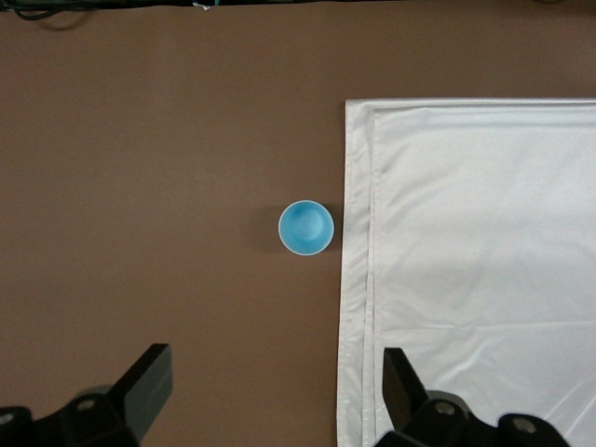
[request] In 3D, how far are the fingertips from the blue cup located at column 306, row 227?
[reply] 16.6 inches, roughly.
